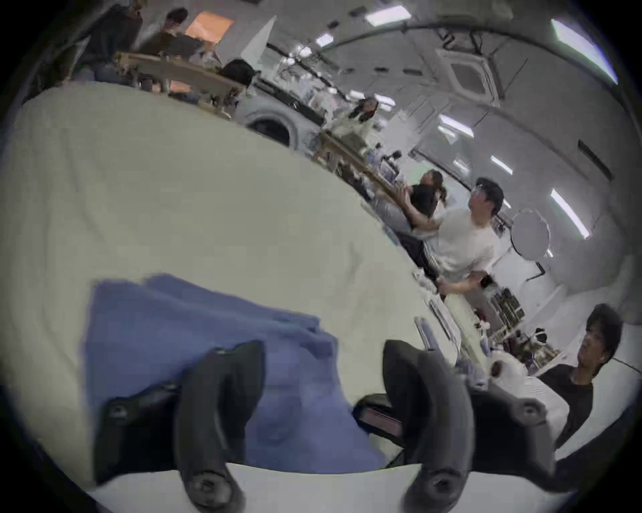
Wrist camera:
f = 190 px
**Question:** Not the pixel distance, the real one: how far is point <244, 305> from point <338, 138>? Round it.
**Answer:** ~155cm

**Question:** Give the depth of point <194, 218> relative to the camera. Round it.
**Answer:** ~21cm

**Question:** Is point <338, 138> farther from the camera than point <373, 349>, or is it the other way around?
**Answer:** point <338, 138>

